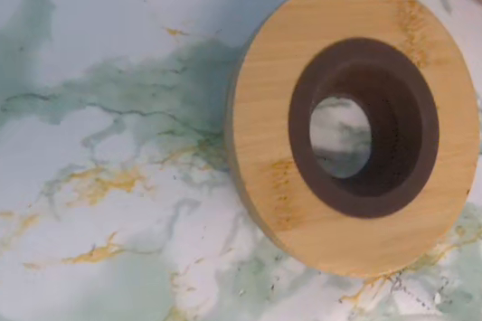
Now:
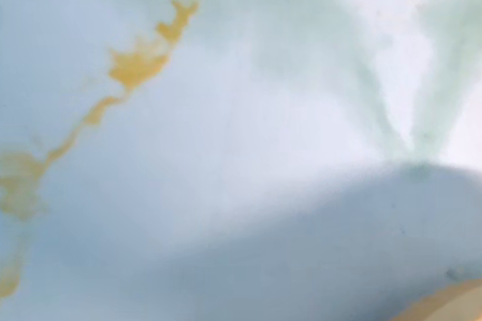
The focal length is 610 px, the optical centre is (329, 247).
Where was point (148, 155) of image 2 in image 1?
out of view
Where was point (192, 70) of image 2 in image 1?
out of view
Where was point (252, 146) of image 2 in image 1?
out of view
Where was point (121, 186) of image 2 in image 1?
out of view
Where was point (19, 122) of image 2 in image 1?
out of view
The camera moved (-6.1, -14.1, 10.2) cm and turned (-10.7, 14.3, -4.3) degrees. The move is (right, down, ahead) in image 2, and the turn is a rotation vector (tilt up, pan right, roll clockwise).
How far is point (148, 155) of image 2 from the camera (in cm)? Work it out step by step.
Match in image 1: out of view, so can't triangulate
Depth ≈ 7.5 cm
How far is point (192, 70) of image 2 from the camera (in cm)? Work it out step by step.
Match in image 1: out of view, so can't triangulate
Depth ≈ 7.6 cm
